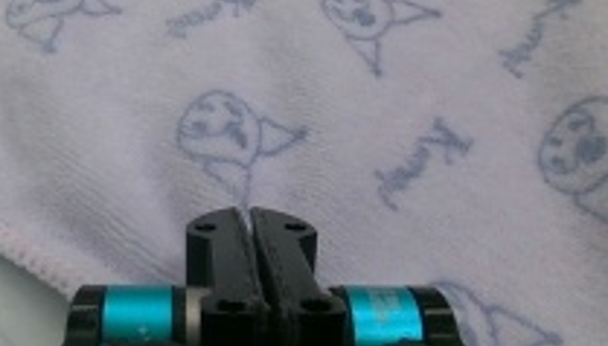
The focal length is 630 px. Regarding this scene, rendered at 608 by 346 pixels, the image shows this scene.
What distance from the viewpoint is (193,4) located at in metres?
0.15

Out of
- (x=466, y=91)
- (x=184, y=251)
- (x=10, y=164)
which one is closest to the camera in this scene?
(x=184, y=251)

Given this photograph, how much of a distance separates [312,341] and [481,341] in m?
0.04

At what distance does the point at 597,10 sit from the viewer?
0.547 feet

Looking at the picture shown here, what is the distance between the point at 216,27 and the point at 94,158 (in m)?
0.04

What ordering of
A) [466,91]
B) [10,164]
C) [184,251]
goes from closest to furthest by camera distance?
1. [184,251]
2. [10,164]
3. [466,91]

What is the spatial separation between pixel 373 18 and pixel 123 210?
8.3 cm

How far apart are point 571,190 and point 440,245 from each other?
29mm

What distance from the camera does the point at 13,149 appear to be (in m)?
0.12

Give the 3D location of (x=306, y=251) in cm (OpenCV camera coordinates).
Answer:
(0.0, 1.2, 9.5)

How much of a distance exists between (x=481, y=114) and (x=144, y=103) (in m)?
0.07

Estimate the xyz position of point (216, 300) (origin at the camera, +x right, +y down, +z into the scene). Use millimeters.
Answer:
(-11, 16, 76)

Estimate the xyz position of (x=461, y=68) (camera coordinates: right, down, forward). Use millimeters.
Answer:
(33, -22, 148)

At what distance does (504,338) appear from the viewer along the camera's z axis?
0.332 feet

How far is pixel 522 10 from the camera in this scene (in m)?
0.17

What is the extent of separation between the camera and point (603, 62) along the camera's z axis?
5.91 inches

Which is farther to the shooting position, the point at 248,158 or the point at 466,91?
the point at 466,91

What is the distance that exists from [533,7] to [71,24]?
11.0cm

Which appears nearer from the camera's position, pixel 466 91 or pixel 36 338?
pixel 36 338

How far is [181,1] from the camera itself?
15.2 centimetres

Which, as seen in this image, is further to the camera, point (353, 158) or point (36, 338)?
point (353, 158)

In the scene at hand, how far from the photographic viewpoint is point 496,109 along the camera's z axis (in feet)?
0.46

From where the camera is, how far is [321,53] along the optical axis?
0.14 m
